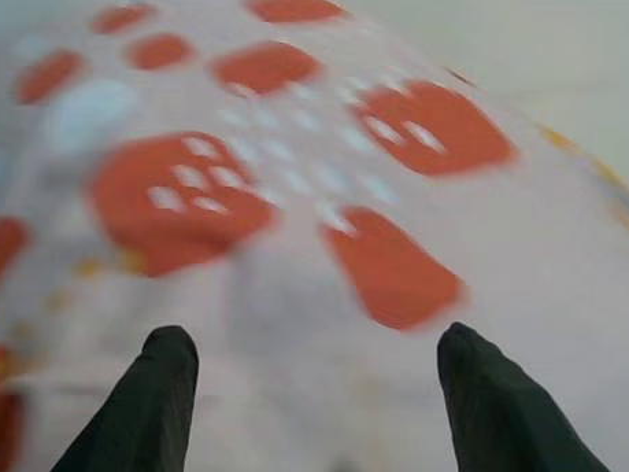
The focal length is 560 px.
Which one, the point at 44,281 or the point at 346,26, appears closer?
the point at 44,281

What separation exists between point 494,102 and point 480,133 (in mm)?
29

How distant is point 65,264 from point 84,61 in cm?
16.9

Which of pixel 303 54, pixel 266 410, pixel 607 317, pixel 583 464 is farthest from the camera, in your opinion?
pixel 303 54

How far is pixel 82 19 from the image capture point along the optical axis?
1.203 ft

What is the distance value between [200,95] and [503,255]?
0.500 ft

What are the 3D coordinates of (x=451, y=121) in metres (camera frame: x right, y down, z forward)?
(0.057, -0.048, 0.241)

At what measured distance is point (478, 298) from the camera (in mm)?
171

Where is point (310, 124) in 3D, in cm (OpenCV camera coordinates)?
(-0.2, -4.6, 23.5)

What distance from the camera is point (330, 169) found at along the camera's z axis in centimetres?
21.6

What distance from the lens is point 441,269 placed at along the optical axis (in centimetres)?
17.6

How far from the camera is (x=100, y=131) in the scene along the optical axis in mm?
247

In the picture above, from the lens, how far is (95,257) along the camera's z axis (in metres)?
0.189

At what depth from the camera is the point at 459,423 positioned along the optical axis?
0.095 metres

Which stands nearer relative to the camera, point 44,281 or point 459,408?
point 459,408

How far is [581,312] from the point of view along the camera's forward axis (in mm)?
173

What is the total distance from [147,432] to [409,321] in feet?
0.333

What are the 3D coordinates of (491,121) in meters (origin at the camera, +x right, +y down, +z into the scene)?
(0.075, -0.048, 0.245)

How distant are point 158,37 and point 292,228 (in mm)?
183

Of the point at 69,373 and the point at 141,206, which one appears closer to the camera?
the point at 69,373

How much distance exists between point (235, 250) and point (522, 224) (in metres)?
0.099

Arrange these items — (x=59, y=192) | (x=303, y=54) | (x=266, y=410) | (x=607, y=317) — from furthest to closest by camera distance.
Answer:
(x=303, y=54), (x=59, y=192), (x=607, y=317), (x=266, y=410)

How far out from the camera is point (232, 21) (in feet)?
1.051
